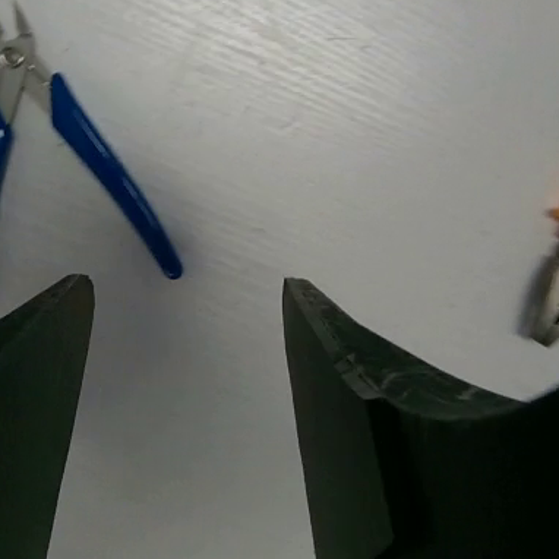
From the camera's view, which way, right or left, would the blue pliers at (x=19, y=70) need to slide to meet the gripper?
Right.
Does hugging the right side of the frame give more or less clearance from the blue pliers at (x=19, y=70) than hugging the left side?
More.
